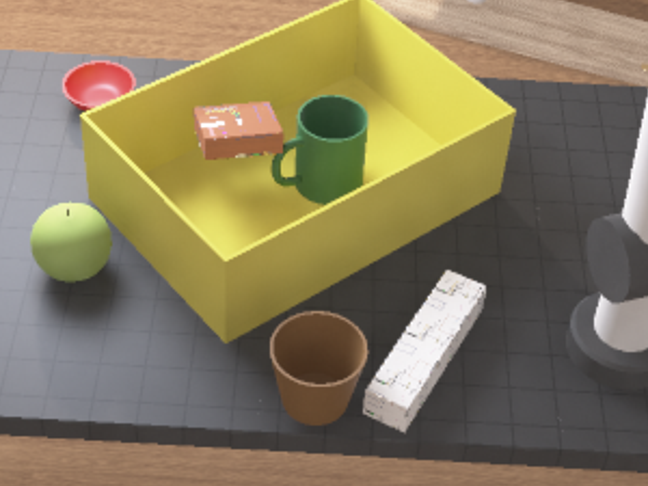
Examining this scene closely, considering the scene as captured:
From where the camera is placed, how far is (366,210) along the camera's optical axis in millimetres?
1391

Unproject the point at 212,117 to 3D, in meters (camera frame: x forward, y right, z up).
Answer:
(1.463, -0.119, 0.134)

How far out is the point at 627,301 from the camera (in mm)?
1300

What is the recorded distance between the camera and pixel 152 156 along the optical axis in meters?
1.530

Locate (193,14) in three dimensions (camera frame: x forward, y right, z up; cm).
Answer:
(281.6, -26.9, 47.1)

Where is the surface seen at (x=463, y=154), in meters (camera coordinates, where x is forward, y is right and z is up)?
(1.448, 0.147, 0.093)

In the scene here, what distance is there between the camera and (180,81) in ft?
4.872

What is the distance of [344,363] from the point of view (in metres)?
1.324

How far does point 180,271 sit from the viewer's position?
1.387 metres

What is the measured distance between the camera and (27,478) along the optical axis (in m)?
2.006

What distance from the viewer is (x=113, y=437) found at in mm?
1311

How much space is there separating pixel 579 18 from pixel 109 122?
5.311 feet

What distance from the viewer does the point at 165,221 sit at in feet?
4.470
